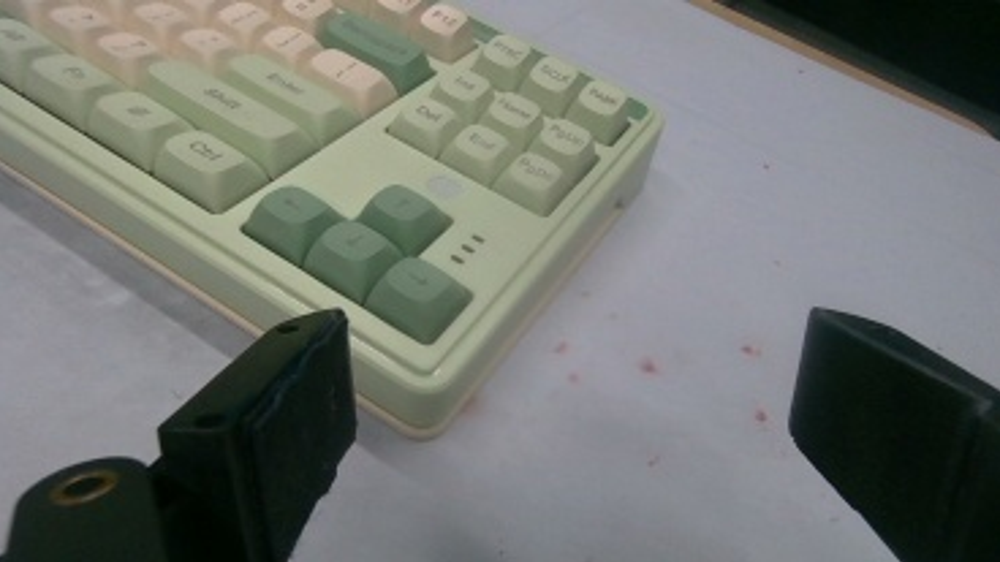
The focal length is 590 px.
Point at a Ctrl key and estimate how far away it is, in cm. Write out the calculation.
Pixel: (205, 169)
Opposite edges: (191, 200), (227, 145)
Size in the image = √((227 − 191)² + (200 − 145)²) = 66 px
Actual size ≈ 1.7 cm
Depth = focal length × actual size / size in the image = 590 × 1.7 / 66 = 15.2 cm
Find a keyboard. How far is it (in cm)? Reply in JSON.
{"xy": [346, 156], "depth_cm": 17.0}
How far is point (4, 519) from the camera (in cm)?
11.0
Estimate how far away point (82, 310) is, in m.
0.145
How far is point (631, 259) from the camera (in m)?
0.210
